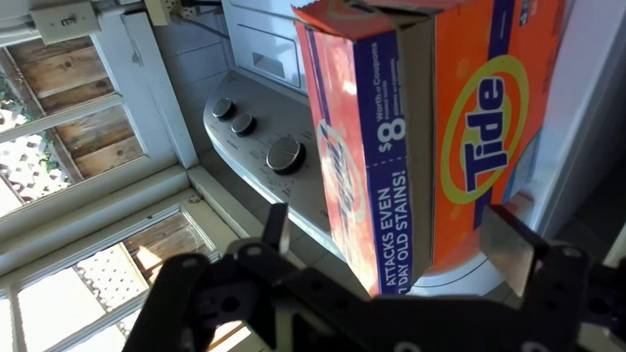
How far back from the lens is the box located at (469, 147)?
30.6 cm.

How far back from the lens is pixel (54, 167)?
218.2 cm.

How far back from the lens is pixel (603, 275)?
11.2 cm.

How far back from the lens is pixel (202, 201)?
102.3 cm.

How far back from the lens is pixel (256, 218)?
88.9 cm.

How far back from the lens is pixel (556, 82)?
35.0 cm.

